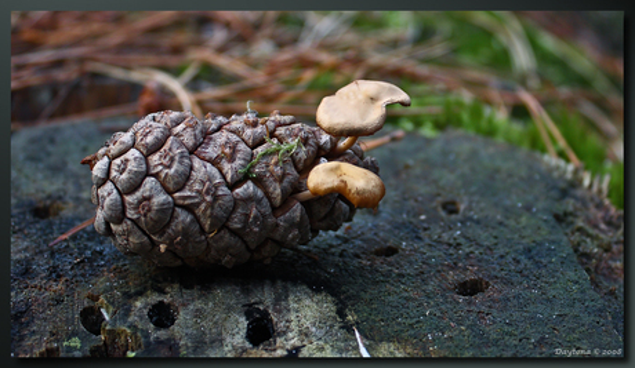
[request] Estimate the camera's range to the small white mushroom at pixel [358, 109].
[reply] About 18.5 cm
